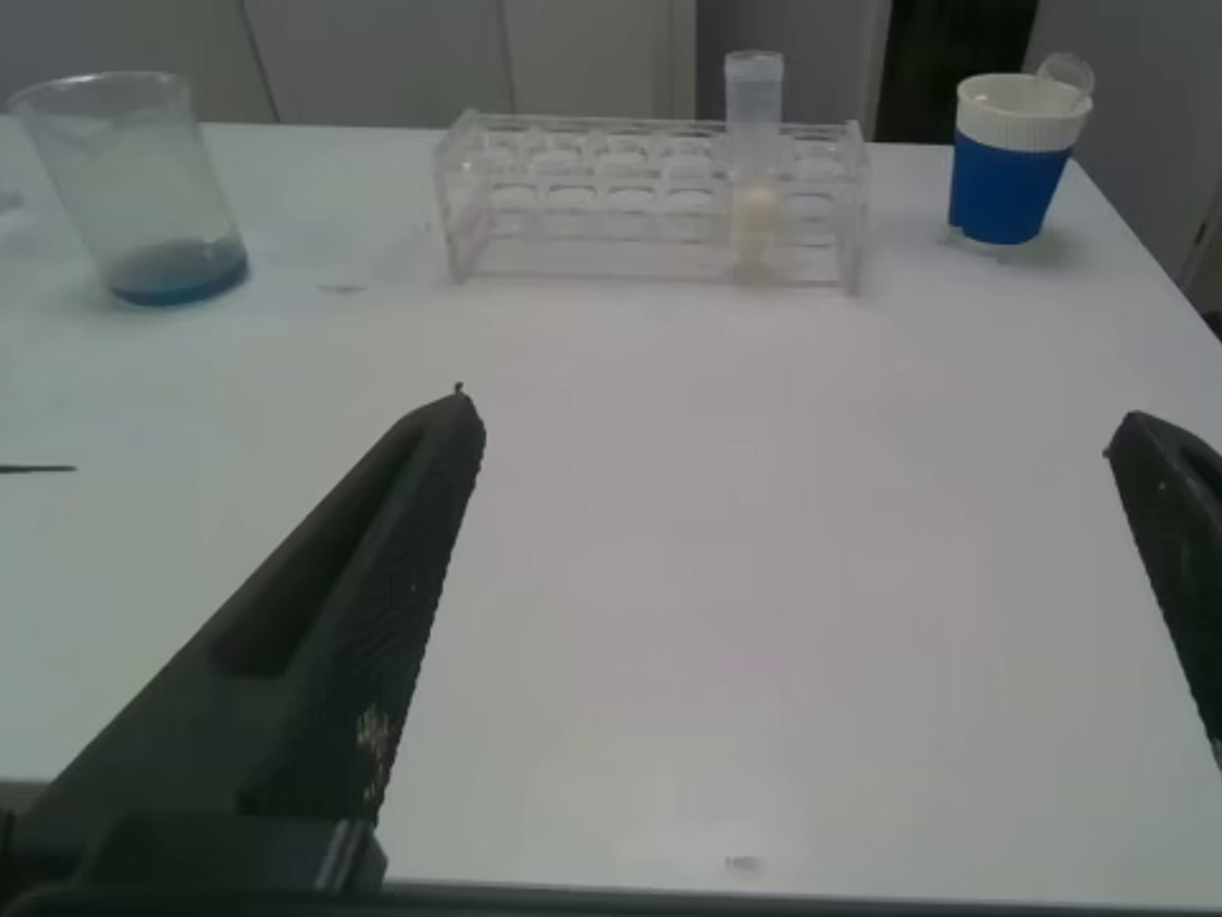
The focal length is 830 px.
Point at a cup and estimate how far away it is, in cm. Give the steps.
Position in the image: (113, 128)
Edge pixels: (91, 74), (171, 305)
Size in pixels = √((171 - 91)² + (305 - 74)²) = 244 px
Real size ≈ 12.3 cm
Distance from the camera = focal length × real size / size in pixels = 830 × 12.3 / 244 = 41.8 cm
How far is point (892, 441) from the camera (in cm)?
38.1
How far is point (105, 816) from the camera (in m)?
0.06
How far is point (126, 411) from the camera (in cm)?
38.7
